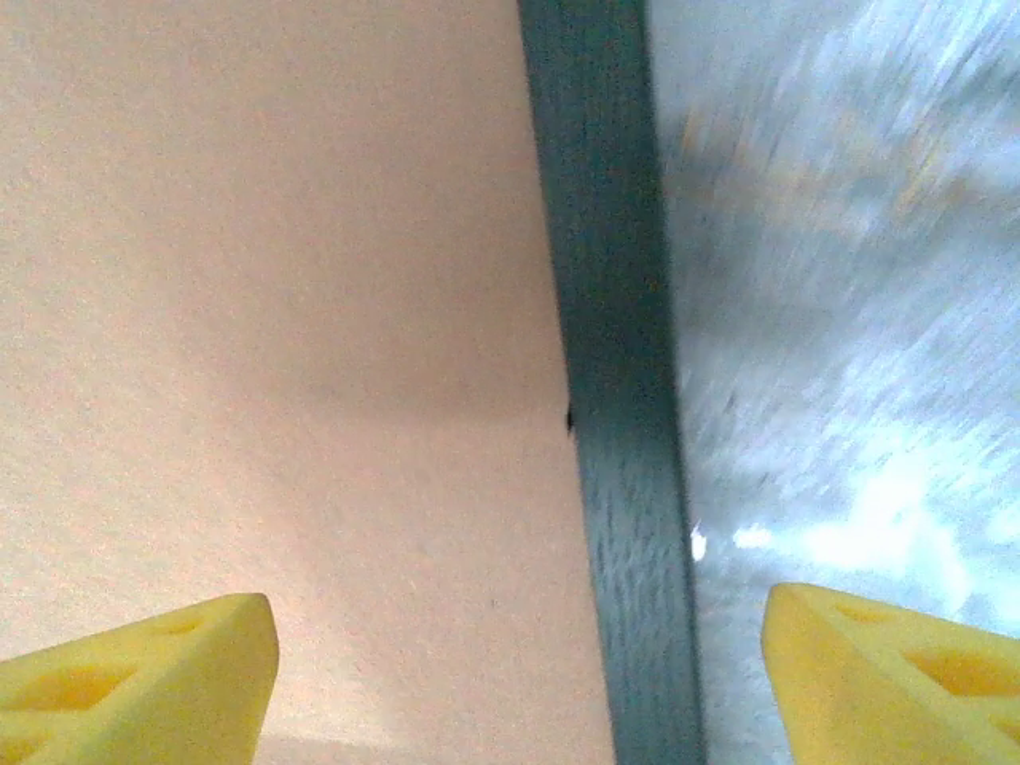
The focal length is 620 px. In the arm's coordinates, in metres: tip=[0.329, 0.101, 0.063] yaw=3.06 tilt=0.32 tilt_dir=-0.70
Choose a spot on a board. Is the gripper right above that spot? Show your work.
Board: at (270, 319)
Where the gripper would land: (572, 489)
Error right in the image ≈ -0.070 m
Error up in the image ≈ 0.037 m
Image right, in the arm's axes = (cos(yaw), sin(yaw)) = (cos(3.06), sin(3.06)) = (-0.997, 0.082)
Image up, in the arm's axes = (-sin(yaw), cos(yaw)) = (-0.082, -0.997)
Move = error right · image right + error up · image up = -0.070 · (-0.997, 0.082) + 0.037 · (-0.082, -0.997) = (0.067, -0.043) m
New position = tip + move = (0.329, 0.101) + (0.067, -0.043) = (0.396, 0.058) m
Length of the move = √(0.067² + (-0.043)²) = 0.080 m
Lined up (within 0.02 m)? 0.080 ≥ 0.02, so no
